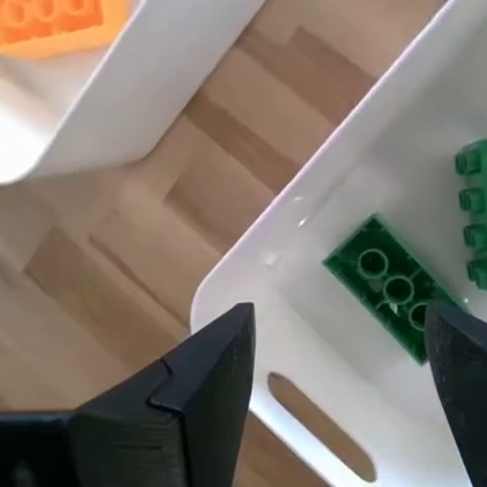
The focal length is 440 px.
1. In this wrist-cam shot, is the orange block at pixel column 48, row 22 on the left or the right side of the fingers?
Left for the orange block at pixel column 48, row 22.
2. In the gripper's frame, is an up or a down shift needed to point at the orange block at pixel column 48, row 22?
Go up.
